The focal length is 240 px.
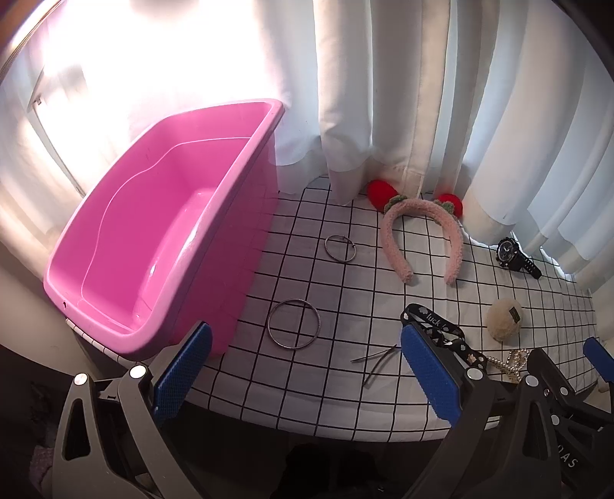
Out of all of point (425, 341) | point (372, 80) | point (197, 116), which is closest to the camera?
point (425, 341)

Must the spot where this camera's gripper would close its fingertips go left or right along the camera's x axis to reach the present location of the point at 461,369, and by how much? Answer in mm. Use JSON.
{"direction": "right", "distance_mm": 57}

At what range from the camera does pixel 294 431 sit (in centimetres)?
23.3

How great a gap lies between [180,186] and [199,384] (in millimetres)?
362

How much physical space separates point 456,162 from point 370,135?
0.16 m

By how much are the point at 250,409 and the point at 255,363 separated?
64mm

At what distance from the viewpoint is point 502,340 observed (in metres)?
0.26

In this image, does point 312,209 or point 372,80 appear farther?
point 312,209

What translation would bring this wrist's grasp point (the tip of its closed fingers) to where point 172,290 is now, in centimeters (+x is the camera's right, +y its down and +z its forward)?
(-8.8, -1.3, 0.7)

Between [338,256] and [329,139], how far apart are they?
18.1cm

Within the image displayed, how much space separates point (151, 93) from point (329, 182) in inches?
15.26

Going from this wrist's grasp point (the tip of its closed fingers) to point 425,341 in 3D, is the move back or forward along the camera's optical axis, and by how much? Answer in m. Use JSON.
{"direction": "back", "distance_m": 0.043}

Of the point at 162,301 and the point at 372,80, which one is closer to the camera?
the point at 162,301

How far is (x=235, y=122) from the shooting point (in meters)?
0.32

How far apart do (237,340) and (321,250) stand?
186 mm

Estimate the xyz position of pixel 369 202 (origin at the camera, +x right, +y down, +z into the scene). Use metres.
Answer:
(0.117, -0.101, 0.422)

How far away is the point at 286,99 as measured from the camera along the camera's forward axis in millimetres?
283

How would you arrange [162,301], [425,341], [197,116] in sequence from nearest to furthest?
1. [425,341]
2. [162,301]
3. [197,116]

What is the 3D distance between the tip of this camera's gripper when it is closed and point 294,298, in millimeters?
206

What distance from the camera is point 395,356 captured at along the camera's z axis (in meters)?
0.28

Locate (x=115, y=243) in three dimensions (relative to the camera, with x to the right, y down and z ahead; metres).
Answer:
(-0.300, -0.021, 0.281)

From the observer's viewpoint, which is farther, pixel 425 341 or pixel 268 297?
pixel 268 297

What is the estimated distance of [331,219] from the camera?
1.327 feet

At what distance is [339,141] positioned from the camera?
32.6 cm

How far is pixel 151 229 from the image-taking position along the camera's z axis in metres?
0.36

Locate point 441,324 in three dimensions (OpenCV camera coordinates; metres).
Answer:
(0.190, 0.095, 0.286)

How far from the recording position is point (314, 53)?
231 millimetres
